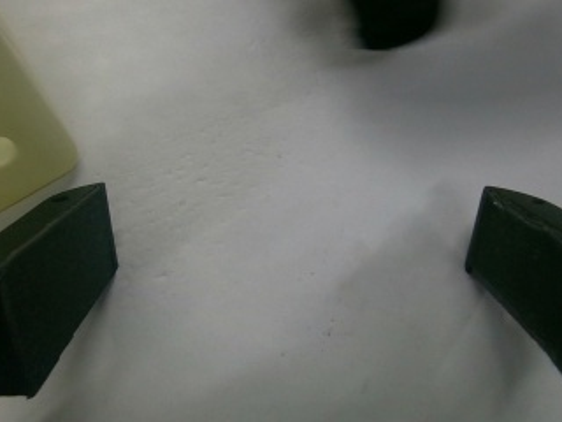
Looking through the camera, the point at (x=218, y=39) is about 129 millimetres away.
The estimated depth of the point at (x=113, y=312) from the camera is 91 millimetres.
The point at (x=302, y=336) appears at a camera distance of 91 millimetres.
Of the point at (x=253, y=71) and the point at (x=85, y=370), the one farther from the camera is the point at (x=253, y=71).
